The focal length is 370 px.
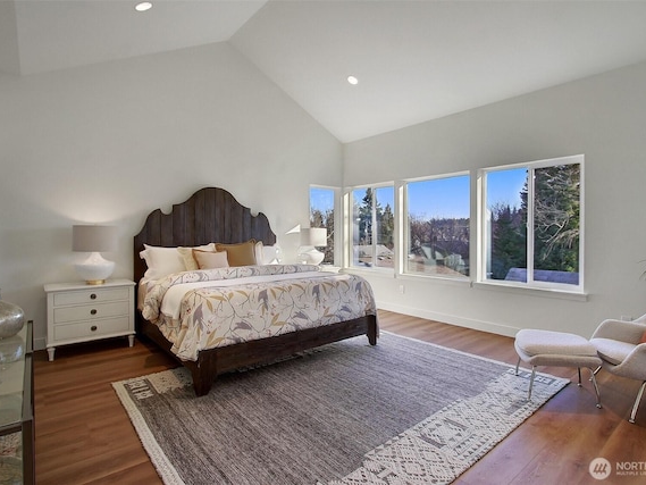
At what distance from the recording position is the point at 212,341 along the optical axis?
2750 millimetres

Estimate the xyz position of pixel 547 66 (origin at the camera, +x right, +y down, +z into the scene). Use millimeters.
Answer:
(2161, -1690, 3525)

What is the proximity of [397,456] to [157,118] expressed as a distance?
4281mm

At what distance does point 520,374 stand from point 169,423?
106 inches

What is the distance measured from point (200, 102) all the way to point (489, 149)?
3597 mm

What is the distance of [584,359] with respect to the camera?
2.45 m

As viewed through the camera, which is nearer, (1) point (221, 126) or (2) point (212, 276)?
(2) point (212, 276)

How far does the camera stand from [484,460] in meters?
1.94

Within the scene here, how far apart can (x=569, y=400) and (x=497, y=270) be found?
2001 mm

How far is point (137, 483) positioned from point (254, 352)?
1256 millimetres

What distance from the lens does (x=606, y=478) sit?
1787mm

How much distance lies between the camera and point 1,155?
357 cm

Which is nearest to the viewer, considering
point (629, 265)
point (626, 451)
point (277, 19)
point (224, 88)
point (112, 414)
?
point (626, 451)

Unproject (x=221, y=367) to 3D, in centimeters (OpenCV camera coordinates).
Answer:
(-76, 94, 281)

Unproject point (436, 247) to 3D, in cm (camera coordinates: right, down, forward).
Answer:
(156, 6, 508)

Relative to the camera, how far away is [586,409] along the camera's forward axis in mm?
2464

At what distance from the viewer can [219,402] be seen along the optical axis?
103 inches

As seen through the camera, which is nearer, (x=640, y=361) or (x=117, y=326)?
(x=640, y=361)

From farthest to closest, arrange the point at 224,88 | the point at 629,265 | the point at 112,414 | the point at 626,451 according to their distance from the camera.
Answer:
the point at 224,88, the point at 629,265, the point at 112,414, the point at 626,451

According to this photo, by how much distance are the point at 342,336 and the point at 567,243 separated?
251cm

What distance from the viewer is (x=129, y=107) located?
13.9ft

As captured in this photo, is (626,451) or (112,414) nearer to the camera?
(626,451)

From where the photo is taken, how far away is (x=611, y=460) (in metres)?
1.92
